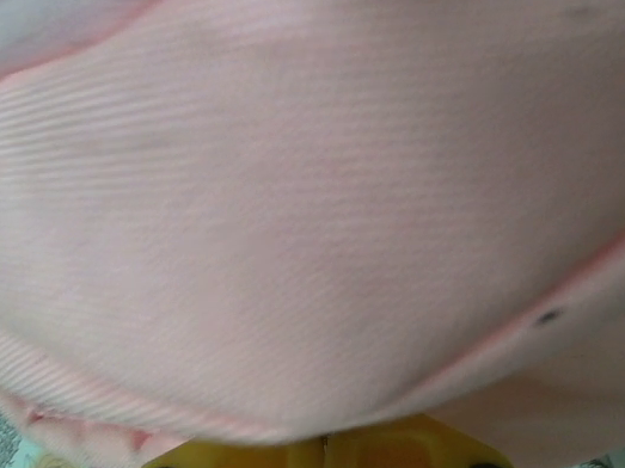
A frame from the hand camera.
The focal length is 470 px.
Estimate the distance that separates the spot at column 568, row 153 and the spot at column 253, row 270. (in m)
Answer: Around 0.05 m
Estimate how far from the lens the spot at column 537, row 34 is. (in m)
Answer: Around 0.06 m
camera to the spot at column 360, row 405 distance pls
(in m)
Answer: Around 0.07 m
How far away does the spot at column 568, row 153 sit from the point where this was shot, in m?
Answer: Around 0.06 m
